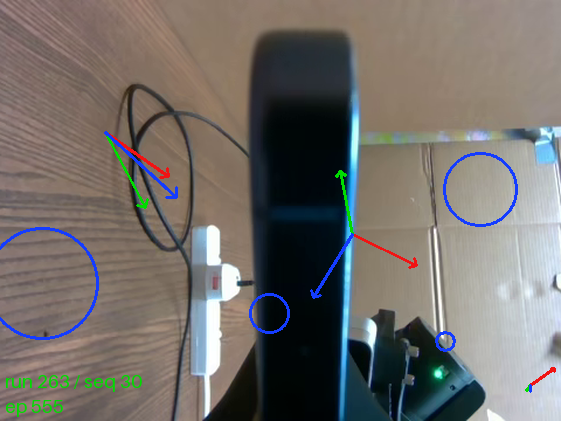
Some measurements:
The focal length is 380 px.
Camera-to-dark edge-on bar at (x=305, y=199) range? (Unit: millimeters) 52 mm
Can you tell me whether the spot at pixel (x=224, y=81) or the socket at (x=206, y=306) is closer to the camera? the socket at (x=206, y=306)
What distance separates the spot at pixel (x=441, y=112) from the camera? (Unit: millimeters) 790 mm
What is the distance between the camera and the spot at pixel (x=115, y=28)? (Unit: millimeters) 380 mm
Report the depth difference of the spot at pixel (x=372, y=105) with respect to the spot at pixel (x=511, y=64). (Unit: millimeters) 161 mm
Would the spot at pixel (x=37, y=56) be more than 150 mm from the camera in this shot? yes
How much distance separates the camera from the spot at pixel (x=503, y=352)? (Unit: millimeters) 822 mm
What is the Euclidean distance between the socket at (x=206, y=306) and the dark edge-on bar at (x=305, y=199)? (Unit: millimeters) 507 mm
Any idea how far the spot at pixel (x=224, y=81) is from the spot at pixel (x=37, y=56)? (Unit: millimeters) 408 mm
